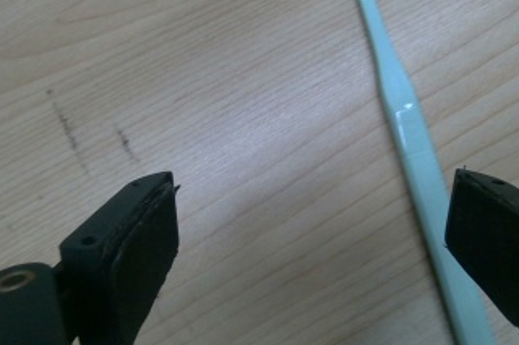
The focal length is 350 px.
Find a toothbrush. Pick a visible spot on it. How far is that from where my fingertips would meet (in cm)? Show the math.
Where the fingertips would meet: at (305, 193), depth: about 11.4 cm
Toothbrush: at (420, 156), depth: about 13.6 cm
Ahead = object depth - fingertip depth = 13.6 - 11.4 = 2.2 cm
Right of the fingertips: about 4.7 cm
Down from the fingertips: about -1.3 cm
Straight-line distance = sqrt(ahead^2 + right^2 + down^2) = sqrt(2.2^2 + 4.7^2 + (-1.3)^2) = 5.3 cm
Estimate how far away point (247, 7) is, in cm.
14.7
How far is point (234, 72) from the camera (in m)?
0.146
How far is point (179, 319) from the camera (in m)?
0.143
